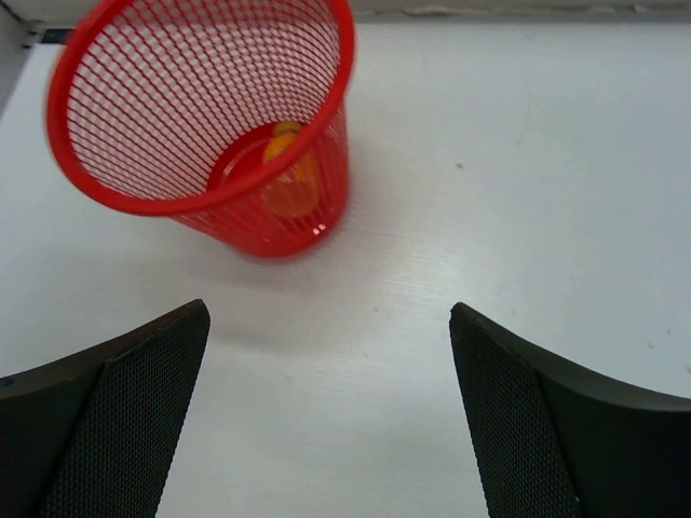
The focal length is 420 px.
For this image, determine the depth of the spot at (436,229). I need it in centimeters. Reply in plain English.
Relative to the camera, the spot at (436,229) sits at a depth of 46.8 centimeters.
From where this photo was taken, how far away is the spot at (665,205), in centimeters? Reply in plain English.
The spot at (665,205) has a depth from the camera of 43.2 centimeters.
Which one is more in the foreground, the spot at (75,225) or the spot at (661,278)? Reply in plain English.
Comparing the spot at (75,225) with the spot at (661,278), the nearer to the camera is the spot at (661,278).
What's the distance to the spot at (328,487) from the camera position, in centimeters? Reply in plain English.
Measured from the camera, the spot at (328,487) is 41.1 centimeters away.
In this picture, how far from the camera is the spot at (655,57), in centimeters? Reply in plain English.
The depth of the spot at (655,57) is 48.0 centimeters.
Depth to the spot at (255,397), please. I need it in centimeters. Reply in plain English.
Measured from the camera, the spot at (255,397) is 45.0 centimeters away.
